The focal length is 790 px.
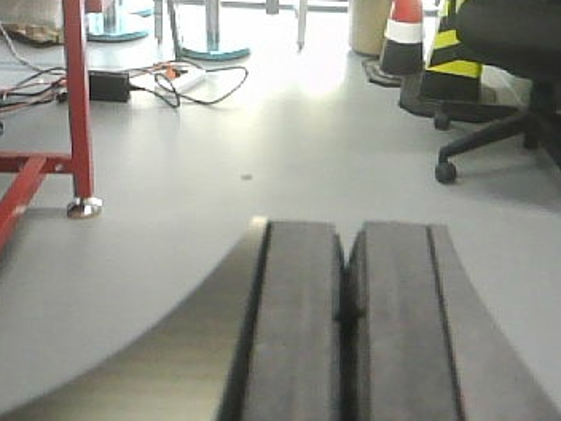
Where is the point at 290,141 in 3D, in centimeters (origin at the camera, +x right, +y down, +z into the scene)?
(3.1, -20.5, 232.8)

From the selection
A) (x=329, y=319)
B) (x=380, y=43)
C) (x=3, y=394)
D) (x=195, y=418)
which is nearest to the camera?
(x=195, y=418)

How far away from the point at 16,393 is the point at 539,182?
55.69 inches

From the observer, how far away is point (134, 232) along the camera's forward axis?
186.9 cm

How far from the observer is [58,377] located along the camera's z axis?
1.443 m

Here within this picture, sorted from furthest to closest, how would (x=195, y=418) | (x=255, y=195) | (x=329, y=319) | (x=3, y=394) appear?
(x=255, y=195)
(x=3, y=394)
(x=329, y=319)
(x=195, y=418)

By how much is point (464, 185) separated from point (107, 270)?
3.166ft

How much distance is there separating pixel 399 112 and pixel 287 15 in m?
1.205

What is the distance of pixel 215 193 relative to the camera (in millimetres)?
2036

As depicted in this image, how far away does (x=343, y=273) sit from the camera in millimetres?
110

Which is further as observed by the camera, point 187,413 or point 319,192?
point 319,192

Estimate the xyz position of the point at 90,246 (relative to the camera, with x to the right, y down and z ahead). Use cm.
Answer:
(-42.0, 7.5, 181.1)

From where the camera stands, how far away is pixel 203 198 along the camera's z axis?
2.017m

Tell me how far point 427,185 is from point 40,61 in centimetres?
154.1

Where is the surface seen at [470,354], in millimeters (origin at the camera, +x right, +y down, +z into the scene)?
(22, 16, 92)

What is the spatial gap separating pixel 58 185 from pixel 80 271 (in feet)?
1.347

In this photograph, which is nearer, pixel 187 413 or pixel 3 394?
pixel 187 413

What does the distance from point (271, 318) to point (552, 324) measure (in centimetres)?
161.3

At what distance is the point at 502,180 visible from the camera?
2143mm

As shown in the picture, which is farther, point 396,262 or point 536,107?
point 536,107

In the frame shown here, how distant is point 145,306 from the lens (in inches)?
63.93

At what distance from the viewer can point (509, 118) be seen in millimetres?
2155

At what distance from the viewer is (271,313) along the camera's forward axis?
0.099 metres
